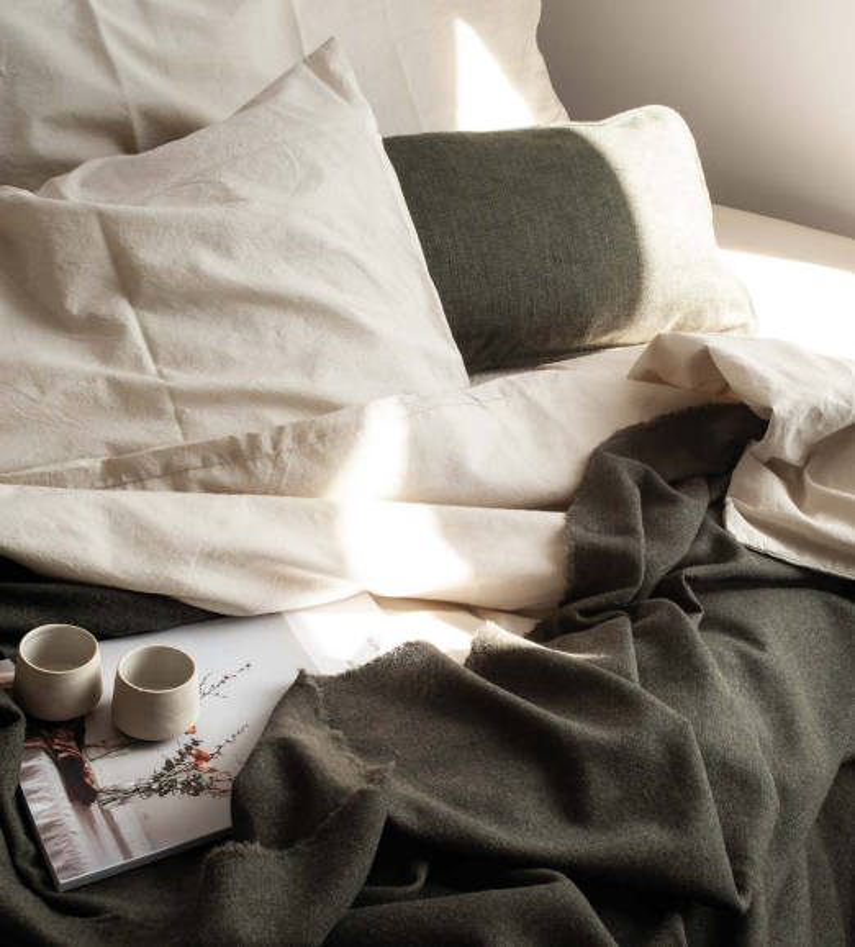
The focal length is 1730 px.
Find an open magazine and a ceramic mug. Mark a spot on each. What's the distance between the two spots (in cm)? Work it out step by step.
Open magazine: pixel (192, 769), depth ~ 134.5 cm
Ceramic mug: pixel (58, 672), depth ~ 131.6 cm
Difference in the image plane ~ 12.6 cm
Depth difference = 134.5 - 131.6 = 2.9 cm
Total distance = sqrt(difference in the image plane**2 + depth difference**2) = sqrt(12.6**2 + 2.9**2) = 12.9 cm
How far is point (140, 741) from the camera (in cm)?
136.0
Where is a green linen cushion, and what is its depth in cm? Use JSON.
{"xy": [569, 236], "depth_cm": 199.9}
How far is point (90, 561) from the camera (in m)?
1.452
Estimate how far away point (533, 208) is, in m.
1.998
